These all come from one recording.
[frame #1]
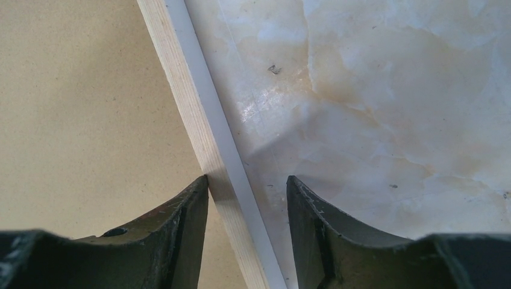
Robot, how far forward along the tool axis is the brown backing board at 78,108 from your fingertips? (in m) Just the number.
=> 0.052
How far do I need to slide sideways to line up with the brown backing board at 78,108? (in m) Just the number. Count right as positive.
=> -0.116
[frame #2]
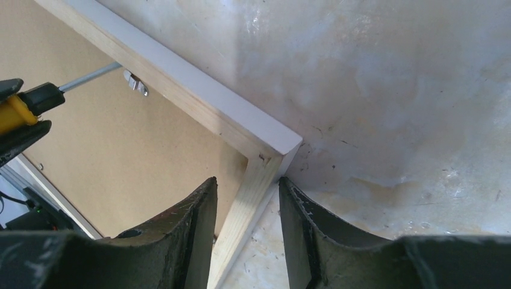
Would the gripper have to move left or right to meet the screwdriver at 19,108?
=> left
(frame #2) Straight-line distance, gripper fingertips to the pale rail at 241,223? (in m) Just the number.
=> 0.031
